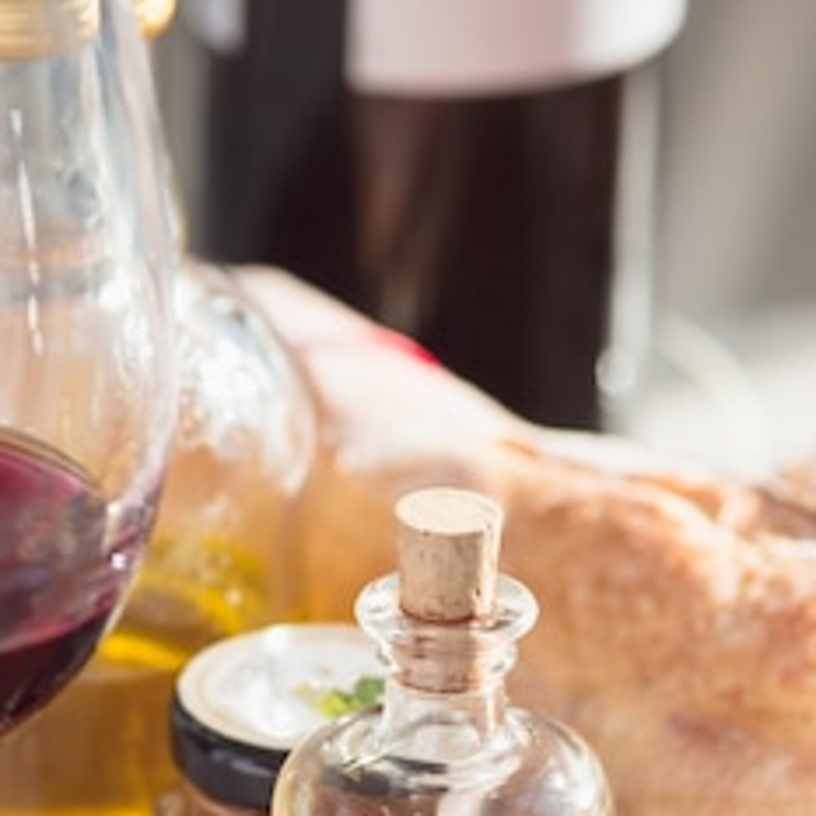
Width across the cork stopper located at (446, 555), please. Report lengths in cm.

Maybe 1.3 cm.

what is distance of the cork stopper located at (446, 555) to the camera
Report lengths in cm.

Around 82.5 cm.

